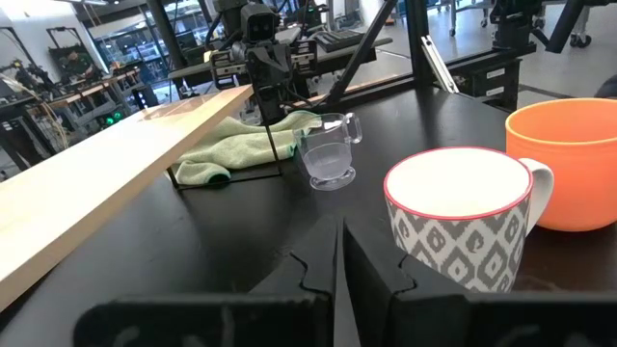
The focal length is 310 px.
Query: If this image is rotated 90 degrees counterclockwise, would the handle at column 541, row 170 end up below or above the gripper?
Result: Above.
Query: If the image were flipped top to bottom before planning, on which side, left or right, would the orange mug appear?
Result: Right.
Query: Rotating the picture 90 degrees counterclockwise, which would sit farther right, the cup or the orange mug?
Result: The cup.
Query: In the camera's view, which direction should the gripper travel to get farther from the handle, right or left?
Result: Left.
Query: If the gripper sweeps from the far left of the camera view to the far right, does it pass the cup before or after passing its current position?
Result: After.
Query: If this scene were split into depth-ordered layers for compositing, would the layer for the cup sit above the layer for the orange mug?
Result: Yes.
